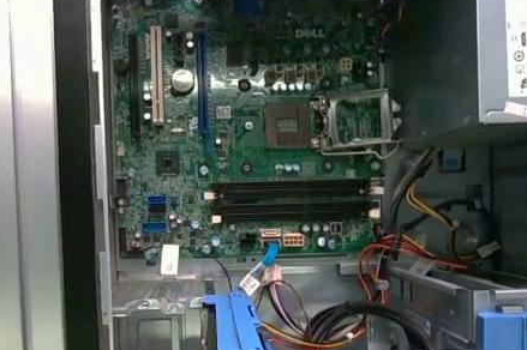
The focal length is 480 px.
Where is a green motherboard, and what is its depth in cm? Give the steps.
Position in the image: (227, 98)
Edges: (247, 15), (250, 254)
Apparent size = √((250 - 247)² + (254 - 15)²) = 239 px
Real size ≈ 21.7 cm
Distance from the camera = focal length · real size / apparent size = 480 · 21.7 / 239 = 43.6 cm
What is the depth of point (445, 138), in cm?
35.7
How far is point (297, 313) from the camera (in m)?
0.447
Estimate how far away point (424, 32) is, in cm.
36.1
